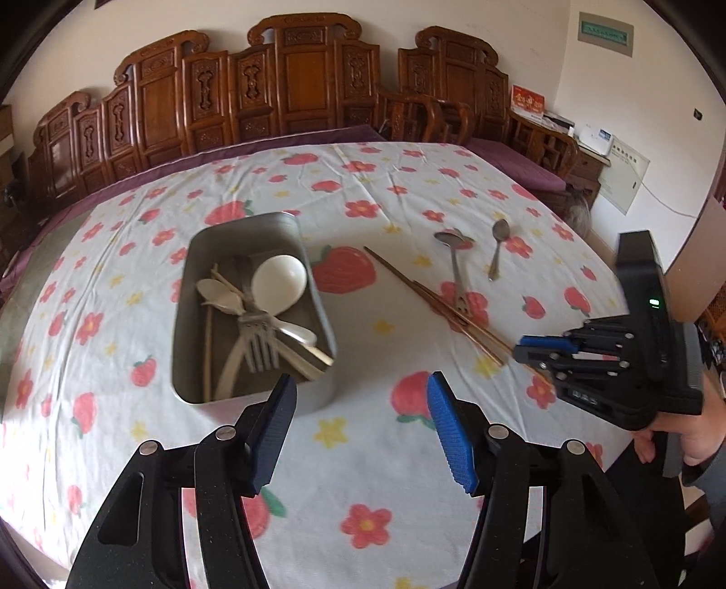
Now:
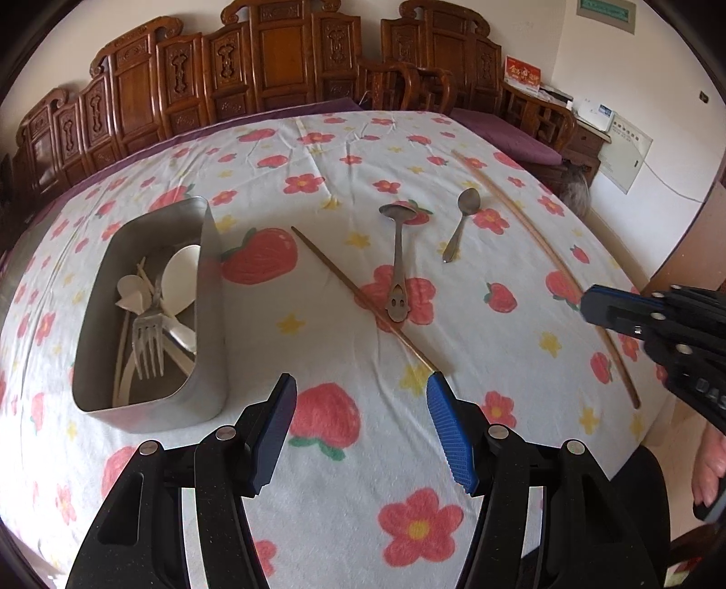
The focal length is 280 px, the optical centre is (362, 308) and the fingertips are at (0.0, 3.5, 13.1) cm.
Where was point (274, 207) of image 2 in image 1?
[341, 228]
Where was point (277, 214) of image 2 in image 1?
[345, 234]
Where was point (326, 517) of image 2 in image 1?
[432, 478]
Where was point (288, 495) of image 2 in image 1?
[400, 463]
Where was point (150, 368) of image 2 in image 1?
[262, 362]
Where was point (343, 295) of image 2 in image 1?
[420, 304]
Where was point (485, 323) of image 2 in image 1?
[526, 327]
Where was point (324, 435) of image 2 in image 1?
[425, 412]
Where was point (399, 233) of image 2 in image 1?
[454, 256]
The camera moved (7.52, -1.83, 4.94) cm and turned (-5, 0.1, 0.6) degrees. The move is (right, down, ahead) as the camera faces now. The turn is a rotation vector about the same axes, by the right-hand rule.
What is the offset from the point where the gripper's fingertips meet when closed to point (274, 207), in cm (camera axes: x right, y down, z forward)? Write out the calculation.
In image 1: (341, 228)
Lens distortion: too large to triangulate
Depth ≈ 30.4 cm
Right of the camera ≈ -10.5 cm
Down from the camera ≈ -12.0 cm
Offset = (right, down, depth) − fingertips = (-10.5, -12.0, 30.4) − (0.0, 3.5, 13.1) = (-10.5, -15.5, 17.3) cm
Between the fingers? no
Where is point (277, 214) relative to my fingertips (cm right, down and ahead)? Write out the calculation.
In image 1: (345, 234)
Lens distortion: too large to triangulate
Depth ≈ 29.6 cm
Right of the camera ≈ -9.8 cm
Down from the camera ≈ -10.7 cm
Offset = (right, down, depth) − fingertips = (-9.8, -10.7, 29.6) − (0.0, 3.5, 13.1) = (-9.8, -14.2, 16.5) cm
Between the fingers? no
